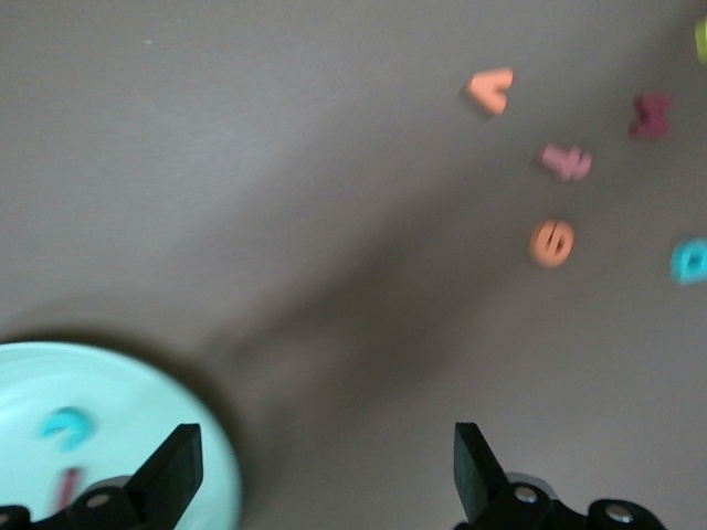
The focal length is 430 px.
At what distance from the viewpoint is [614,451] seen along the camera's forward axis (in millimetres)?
322

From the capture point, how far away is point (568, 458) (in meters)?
0.317

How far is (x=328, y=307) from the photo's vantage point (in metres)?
0.265

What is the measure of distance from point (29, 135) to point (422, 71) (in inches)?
8.42

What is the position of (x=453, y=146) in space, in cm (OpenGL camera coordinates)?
(5.8, 7.4, -25.7)

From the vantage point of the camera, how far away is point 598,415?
31.3 centimetres

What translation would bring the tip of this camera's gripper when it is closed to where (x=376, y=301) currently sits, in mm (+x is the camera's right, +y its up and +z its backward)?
(22, 42, -104)

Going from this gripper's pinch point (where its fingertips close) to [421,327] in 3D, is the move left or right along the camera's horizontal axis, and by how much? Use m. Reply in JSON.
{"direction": "right", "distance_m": 0.052}

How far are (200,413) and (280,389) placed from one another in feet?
0.163

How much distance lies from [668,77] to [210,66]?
0.280 m

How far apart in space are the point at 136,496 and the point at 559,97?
288 mm

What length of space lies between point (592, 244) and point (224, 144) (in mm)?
242

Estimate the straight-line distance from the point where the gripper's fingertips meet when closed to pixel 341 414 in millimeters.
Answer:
120

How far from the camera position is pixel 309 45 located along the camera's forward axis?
233mm

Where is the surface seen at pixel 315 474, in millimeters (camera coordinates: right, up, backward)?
(-28, -137, -286)

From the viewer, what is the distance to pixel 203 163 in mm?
237

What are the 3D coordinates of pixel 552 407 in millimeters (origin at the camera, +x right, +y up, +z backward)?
(141, -99, -306)

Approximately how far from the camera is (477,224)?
10.60 inches

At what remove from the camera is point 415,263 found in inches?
10.54

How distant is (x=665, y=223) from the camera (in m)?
0.291

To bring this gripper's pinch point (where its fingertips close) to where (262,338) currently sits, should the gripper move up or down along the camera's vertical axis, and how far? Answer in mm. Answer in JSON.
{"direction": "up", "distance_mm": 20}

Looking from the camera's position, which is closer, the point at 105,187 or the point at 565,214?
the point at 105,187

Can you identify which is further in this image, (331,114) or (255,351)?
(255,351)

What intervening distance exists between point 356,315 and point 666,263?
22.2 cm

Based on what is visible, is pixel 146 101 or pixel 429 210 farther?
pixel 429 210
